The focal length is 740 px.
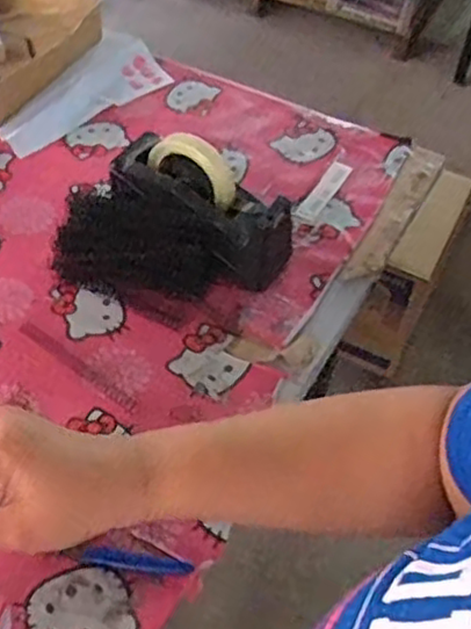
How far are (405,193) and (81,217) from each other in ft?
1.30

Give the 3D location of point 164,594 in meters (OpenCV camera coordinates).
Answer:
(-0.059, 0.222, 0.603)

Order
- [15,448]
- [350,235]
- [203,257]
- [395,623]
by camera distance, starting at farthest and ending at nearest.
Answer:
[350,235] → [203,257] → [15,448] → [395,623]

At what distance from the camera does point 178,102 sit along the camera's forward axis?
1004 mm

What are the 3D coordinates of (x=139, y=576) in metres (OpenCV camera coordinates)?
(-0.079, 0.210, 0.607)

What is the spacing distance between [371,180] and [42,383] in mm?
475

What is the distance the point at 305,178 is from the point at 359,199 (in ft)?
0.26

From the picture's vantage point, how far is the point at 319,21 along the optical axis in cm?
231.2

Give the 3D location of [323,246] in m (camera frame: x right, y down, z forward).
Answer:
(0.098, -0.079, 0.852)

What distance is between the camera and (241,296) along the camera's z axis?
2.583 ft

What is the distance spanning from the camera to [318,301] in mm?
795

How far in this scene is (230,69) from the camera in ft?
9.27

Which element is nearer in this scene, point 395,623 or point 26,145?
point 395,623

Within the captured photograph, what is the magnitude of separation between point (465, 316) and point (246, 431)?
145.4cm

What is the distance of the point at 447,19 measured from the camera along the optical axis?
7.268 ft

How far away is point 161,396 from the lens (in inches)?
27.98

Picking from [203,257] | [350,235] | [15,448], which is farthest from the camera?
[350,235]

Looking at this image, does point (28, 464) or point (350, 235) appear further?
point (350, 235)

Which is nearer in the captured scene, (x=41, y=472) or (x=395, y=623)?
(x=395, y=623)

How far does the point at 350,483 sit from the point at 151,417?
0.987ft

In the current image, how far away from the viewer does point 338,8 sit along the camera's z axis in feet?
7.20

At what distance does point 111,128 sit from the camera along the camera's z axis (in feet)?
3.12

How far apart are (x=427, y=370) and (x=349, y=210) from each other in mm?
1022
